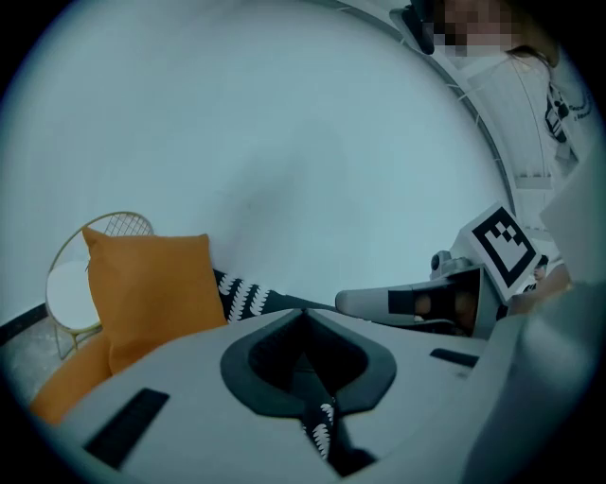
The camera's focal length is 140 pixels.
| nearer of the point at (x=187, y=250) and the pale wall at (x=283, y=113) | point at (x=187, y=250) |
| nearer of the point at (x=186, y=327) and the point at (x=280, y=112) | point at (x=186, y=327) |
| nearer of the point at (x=186, y=277) and the point at (x=294, y=165) | point at (x=186, y=277) |
| depth reading for the point at (x=386, y=190) (cm) | 58 |
| the point at (x=341, y=206) depth (cm) | 56 |
| estimated 3D distance, the point at (x=280, y=112) to the point at (x=186, y=277) (cm) | 66 |
| est. distance the point at (x=187, y=250) to the pale wall at (x=283, y=113) (cm) | 60 |
| the point at (x=386, y=190) / the point at (x=294, y=165) distance (cm) | 43 |
